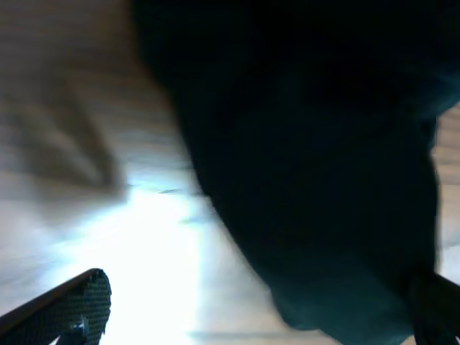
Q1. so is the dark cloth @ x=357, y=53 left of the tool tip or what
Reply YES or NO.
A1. NO.

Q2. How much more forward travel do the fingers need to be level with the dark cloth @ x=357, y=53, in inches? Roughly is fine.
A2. 2 in.

